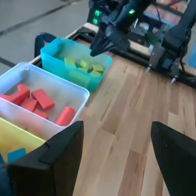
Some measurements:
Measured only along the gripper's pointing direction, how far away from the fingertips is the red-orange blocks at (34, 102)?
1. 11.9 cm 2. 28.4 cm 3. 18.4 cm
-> 2
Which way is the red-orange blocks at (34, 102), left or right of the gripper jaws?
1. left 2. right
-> 1
